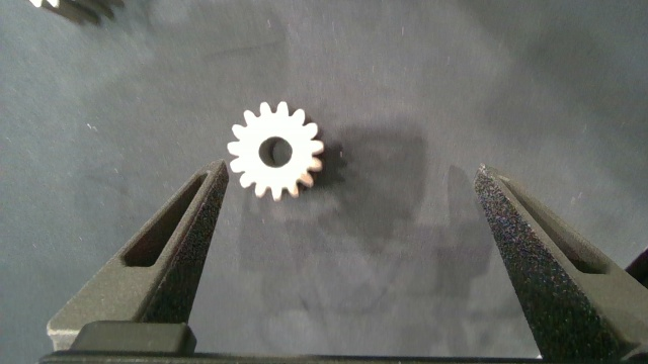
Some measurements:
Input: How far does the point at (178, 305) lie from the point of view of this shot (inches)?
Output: 3.2 in
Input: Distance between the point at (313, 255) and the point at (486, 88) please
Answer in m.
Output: 0.120 m
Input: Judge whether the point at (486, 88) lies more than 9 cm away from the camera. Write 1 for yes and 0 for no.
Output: 1
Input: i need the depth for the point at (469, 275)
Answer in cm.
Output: 17.1 cm
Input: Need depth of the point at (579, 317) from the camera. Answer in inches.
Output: 2.8 in
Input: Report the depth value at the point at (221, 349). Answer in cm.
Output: 18.1 cm
